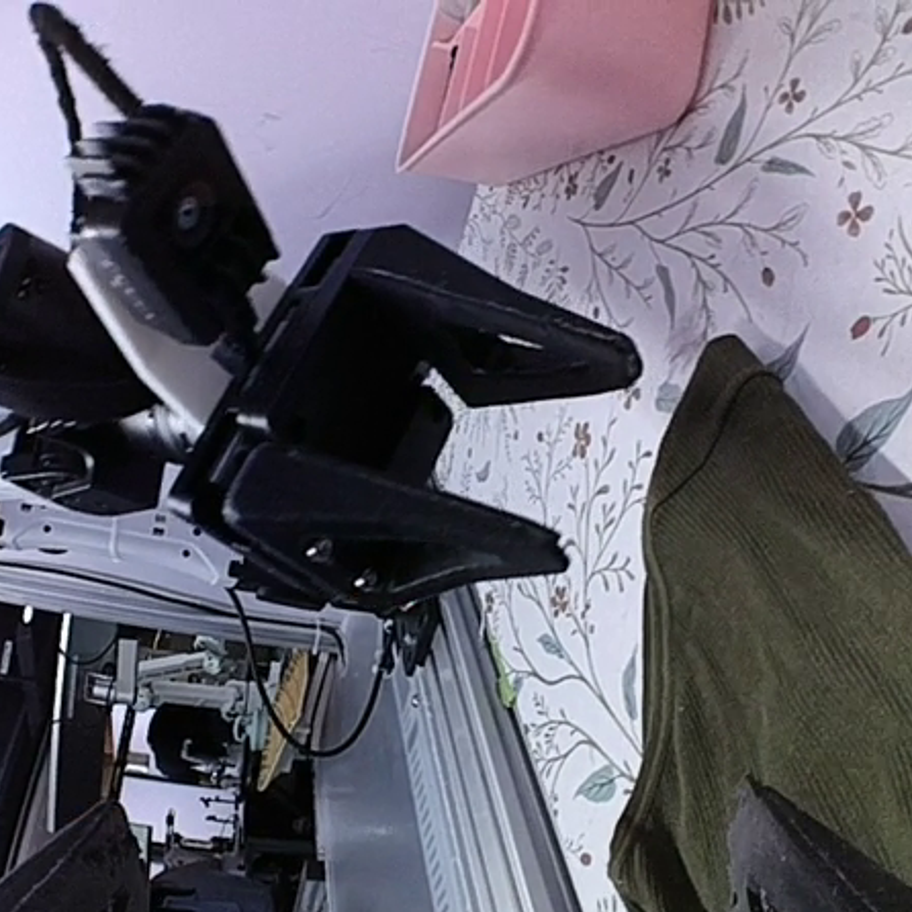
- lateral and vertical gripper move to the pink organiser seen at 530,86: 42 mm to the right / 128 mm up
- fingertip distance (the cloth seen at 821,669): 114 mm
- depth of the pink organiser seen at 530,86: 252 mm
